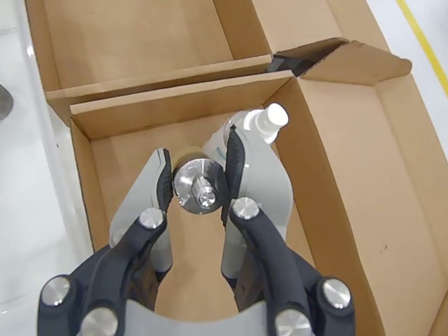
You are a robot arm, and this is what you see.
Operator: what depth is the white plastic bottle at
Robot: Approx. 16.0 cm.
